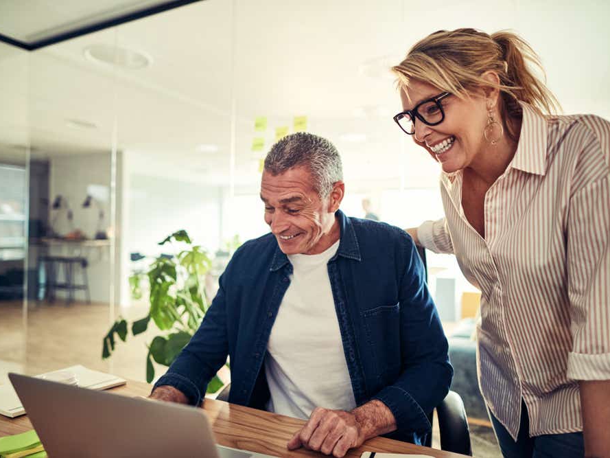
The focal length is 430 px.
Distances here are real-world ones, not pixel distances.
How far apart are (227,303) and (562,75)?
2.01m

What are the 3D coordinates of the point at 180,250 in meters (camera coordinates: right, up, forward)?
(-0.74, -0.13, 2.52)

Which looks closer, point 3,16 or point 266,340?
point 266,340

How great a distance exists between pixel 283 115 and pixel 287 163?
211 centimetres

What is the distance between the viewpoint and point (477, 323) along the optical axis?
125 centimetres

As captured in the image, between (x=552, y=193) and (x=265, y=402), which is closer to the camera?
(x=552, y=193)

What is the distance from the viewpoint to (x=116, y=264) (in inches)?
168

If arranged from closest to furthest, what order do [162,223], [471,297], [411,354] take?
[411,354]
[471,297]
[162,223]

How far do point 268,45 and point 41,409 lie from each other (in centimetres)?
281

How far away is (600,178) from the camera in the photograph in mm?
812

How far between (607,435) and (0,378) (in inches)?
177

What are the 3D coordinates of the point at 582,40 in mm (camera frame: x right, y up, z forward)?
(1397, 949, 2207)

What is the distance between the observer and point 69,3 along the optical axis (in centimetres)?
285

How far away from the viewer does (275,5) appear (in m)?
2.58

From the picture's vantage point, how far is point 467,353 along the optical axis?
7.88 feet

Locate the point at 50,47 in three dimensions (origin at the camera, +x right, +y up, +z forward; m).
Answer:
(-2.11, 1.50, 3.49)

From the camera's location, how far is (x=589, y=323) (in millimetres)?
789

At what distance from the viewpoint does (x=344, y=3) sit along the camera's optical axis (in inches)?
99.3

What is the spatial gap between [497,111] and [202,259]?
5.97 ft

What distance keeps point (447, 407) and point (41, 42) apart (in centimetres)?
399

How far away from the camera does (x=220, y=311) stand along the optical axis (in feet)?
4.66

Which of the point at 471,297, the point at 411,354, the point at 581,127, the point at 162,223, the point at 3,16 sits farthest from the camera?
the point at 162,223

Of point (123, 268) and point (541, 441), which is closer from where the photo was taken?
point (541, 441)
